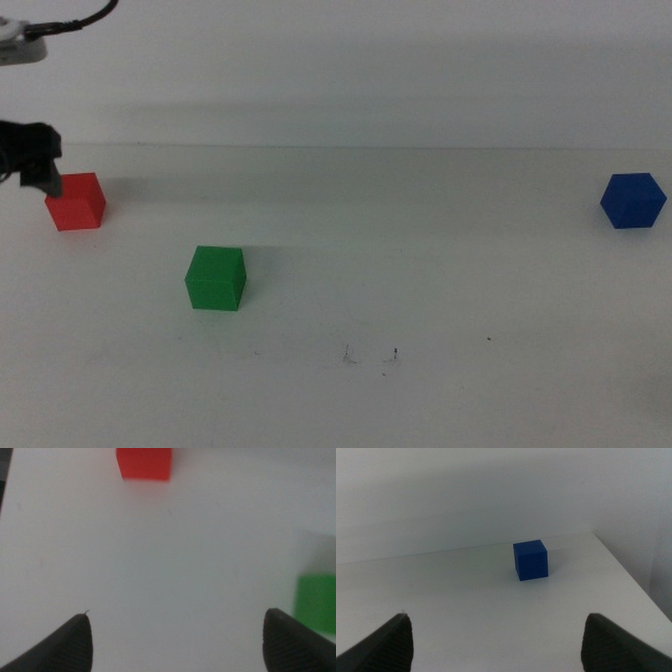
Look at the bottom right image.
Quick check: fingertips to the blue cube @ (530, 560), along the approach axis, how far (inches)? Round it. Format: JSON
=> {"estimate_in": 13}
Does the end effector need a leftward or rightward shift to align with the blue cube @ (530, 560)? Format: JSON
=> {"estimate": "right"}
